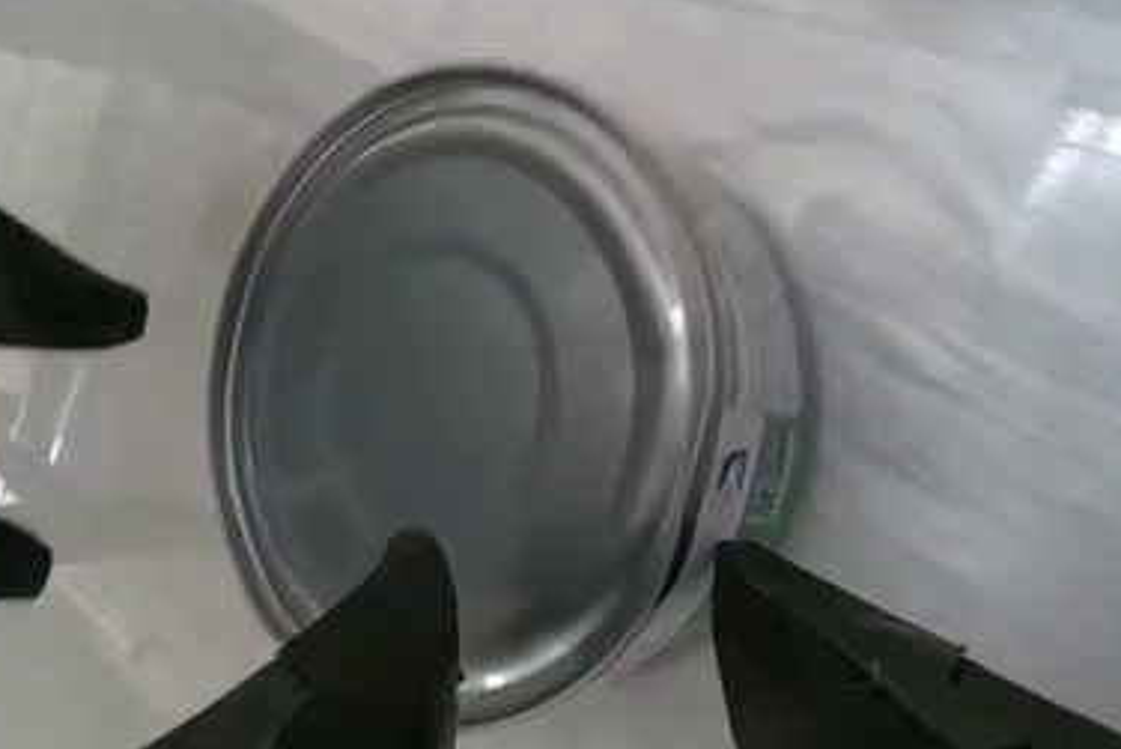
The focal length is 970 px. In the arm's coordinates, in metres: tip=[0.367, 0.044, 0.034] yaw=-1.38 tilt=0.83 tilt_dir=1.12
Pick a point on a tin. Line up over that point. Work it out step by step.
Tin: at (454, 380)
Where the gripper would land: (587, 573)
Offset right in the picture ≈ -0.014 m
Offset up in the picture ≈ 0.022 m
Picture right, in the arm's axes = (cos(yaw), sin(yaw)) = (cos(-1.38), sin(-1.38)) = (0.190, -0.982)
Picture up, in the arm's axes = (-sin(yaw), cos(yaw)) = (0.982, 0.190)
Move = offset right * picture right + offset up * picture up = -0.014 * (0.190, -0.982) + 0.022 * (0.982, 0.190) = (0.019, 0.018) m
Target = tip + move = (0.367, 0.044) + (0.019, 0.018) = (0.386, 0.062) m
Length of the move = sqrt(0.019^2 + 0.018^2) = 0.026 m
Lined up already (within 0.02 m)? 0.026 >= 0.02, so no
